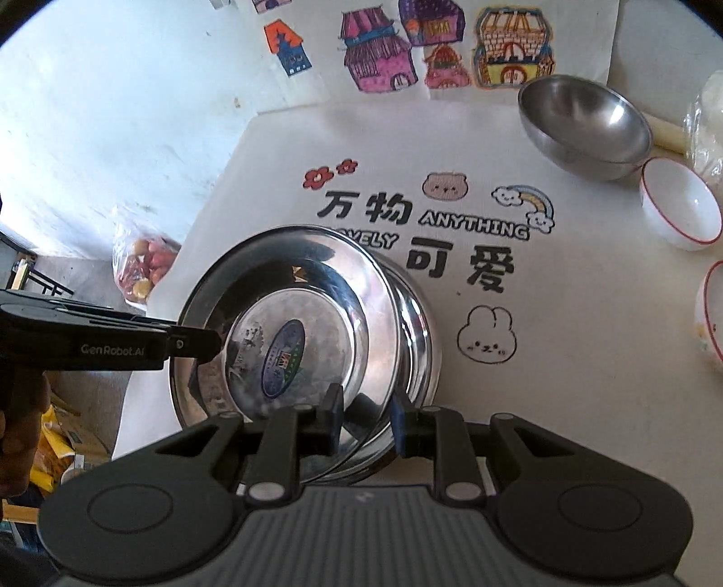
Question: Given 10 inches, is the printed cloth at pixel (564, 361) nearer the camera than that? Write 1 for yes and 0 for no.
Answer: 1

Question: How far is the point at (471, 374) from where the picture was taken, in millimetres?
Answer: 209 millimetres.

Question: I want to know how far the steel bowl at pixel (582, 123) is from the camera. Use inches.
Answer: 8.6 inches.

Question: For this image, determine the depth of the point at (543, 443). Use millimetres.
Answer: 72 millimetres.

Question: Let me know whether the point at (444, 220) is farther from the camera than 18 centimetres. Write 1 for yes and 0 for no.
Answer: 1

